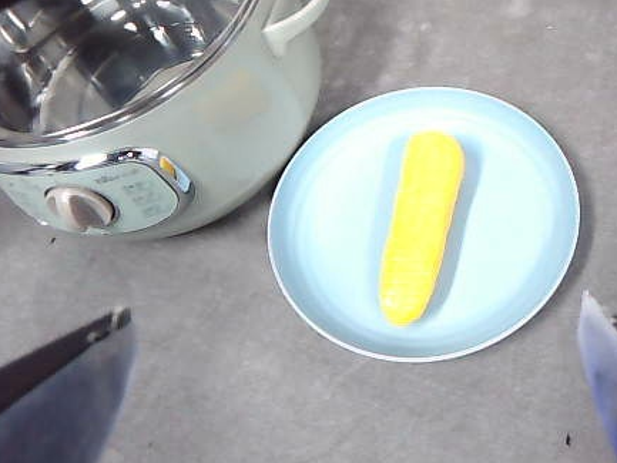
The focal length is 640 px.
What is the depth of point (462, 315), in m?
0.391
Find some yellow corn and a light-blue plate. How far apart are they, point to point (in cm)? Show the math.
Yellow corn: at (432, 160), depth ≈ 40.8 cm
Light-blue plate: at (515, 228), depth ≈ 41.2 cm
Gap in the image plane ≈ 6.9 cm
Depth gap = 41.2 − 40.8 = 0.4 cm
Distance = √(gap in the image plane² + depth gap²) = √(6.9² + 0.4²) = 6.9 cm
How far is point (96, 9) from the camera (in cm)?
50.4
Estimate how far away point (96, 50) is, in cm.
51.6
